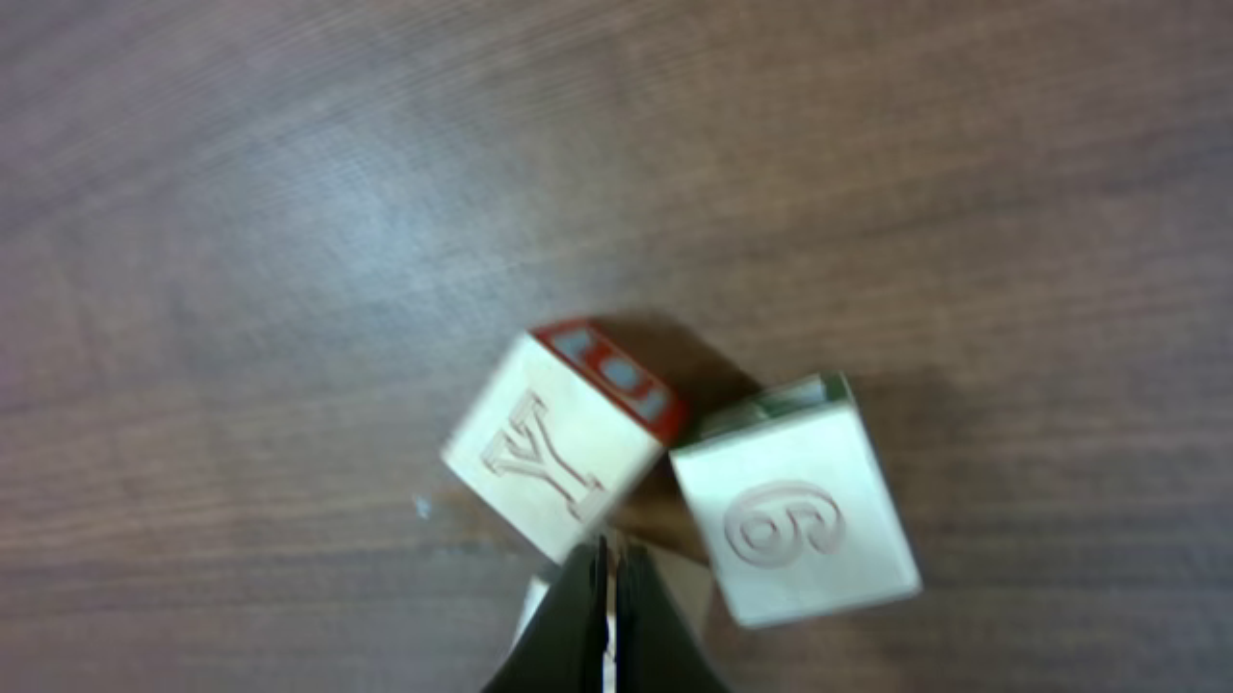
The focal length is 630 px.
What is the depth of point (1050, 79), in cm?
10.4
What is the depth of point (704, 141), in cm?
12.2
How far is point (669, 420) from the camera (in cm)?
11.3
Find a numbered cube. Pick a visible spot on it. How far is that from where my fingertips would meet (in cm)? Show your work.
Where the fingertips would meet: at (609, 574), depth ~ 9.5 cm
Numbered cube: at (567, 430), depth ~ 10.5 cm
Forward = object depth - fingertip depth = 10.5 - 9.5 = 1.0 cm
Right of the fingertips ~ -0.7 cm
Down from the fingertips ~ -2.1 cm
Distance = sqrt(forward**2 + right**2 + down**2) = sqrt(1.0**2 + (-0.7)**2 + (-2.1)**2) = 2.4 cm
